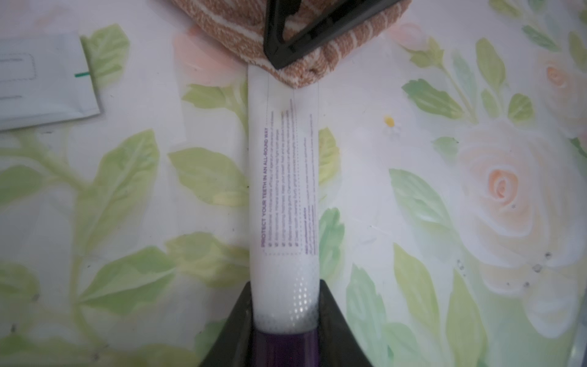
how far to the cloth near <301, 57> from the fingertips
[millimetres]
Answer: 119
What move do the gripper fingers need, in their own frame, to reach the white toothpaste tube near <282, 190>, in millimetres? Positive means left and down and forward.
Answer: (4, -37, 26)
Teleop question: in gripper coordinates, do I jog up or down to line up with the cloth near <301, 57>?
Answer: up
